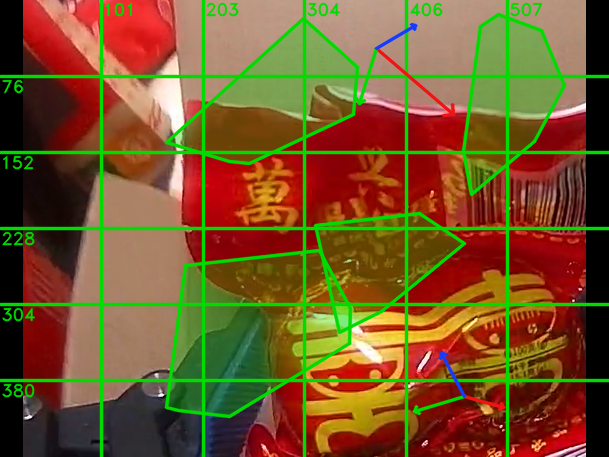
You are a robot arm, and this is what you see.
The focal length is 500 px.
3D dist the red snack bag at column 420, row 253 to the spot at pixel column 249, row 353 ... 3.8 centimetres
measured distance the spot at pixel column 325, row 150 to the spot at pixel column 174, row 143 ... 13.8 centimetres
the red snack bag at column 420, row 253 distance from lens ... 8.8 centimetres
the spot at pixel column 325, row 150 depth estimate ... 8.1 centimetres
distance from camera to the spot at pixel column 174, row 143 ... 20.4 centimetres
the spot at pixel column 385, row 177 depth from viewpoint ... 8.2 centimetres
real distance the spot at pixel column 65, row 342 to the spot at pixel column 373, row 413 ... 10.2 centimetres
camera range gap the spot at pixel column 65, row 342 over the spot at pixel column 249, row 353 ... 4.3 centimetres
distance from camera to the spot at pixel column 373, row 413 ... 8.2 centimetres
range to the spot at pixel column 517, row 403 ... 8.5 centimetres
